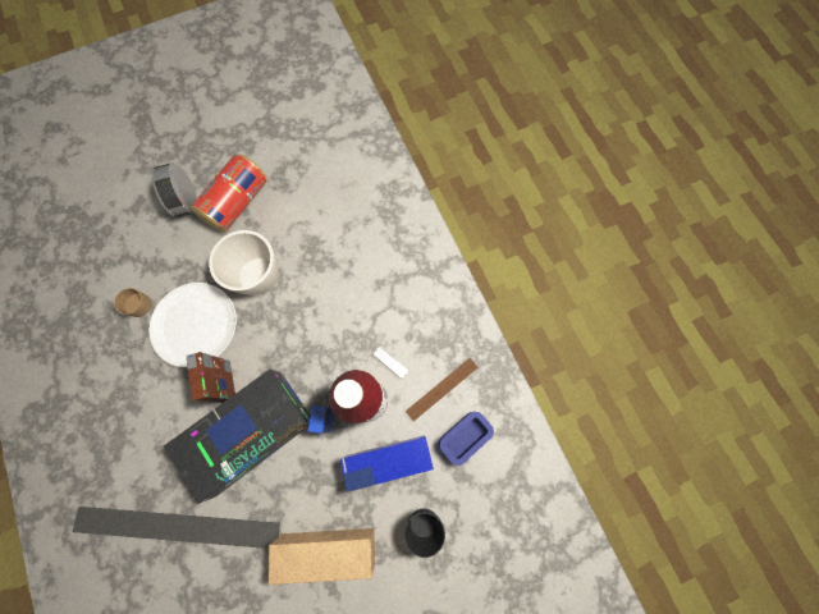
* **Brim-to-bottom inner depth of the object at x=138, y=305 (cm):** 2
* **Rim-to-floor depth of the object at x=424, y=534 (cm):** 6
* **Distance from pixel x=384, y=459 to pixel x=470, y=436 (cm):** 14
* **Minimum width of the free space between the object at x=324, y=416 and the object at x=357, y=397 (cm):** 2
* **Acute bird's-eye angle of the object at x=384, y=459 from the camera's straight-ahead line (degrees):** 77
